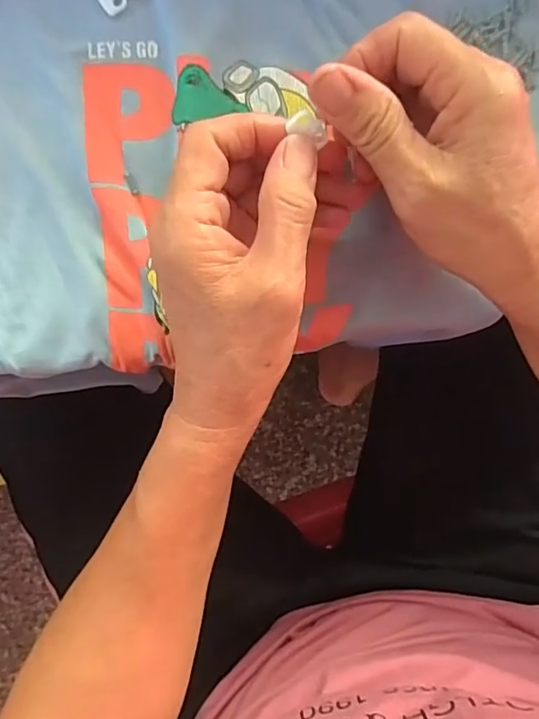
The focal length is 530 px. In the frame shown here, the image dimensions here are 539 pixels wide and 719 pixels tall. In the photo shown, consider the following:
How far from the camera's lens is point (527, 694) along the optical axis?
0.914 feet

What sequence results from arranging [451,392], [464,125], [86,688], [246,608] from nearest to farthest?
[464,125], [86,688], [451,392], [246,608]

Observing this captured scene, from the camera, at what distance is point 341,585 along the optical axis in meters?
0.418

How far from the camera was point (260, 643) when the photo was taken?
1.231ft

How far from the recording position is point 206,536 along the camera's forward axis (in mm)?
271

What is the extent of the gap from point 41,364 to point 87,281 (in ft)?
0.156

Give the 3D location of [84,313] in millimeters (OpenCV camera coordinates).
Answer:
(-94, -23, 267)

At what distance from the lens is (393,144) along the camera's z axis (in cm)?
20.4

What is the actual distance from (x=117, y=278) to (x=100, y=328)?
1.06 inches

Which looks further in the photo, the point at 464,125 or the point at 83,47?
the point at 83,47

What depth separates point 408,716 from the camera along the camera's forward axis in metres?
0.246

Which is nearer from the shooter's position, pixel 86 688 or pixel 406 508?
pixel 86 688

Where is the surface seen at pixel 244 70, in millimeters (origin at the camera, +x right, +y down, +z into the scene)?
(-13, -151, 271)

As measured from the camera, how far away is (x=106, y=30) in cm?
26.6

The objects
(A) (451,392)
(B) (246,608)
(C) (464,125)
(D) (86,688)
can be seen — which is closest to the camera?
(C) (464,125)

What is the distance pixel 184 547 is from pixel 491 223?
19.8 centimetres

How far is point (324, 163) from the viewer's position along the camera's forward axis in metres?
0.237

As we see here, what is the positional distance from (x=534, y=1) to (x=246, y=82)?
0.158m

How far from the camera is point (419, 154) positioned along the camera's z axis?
0.204 m

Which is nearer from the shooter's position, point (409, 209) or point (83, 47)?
point (409, 209)

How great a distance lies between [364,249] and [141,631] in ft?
0.715

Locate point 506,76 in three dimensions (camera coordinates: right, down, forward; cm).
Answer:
(8.7, -10.4, 19.1)

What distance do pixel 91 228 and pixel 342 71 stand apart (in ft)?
0.472
